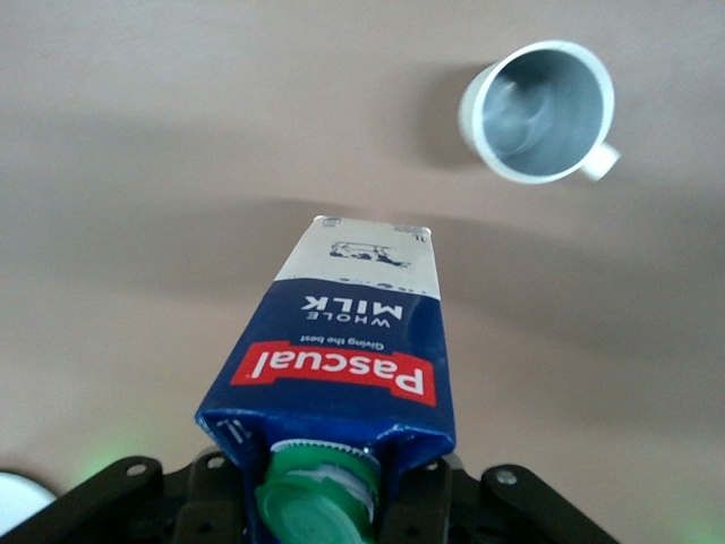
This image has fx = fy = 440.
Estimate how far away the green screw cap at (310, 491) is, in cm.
11.2
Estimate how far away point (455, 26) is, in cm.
33.5
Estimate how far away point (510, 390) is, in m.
0.452
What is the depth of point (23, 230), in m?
0.428
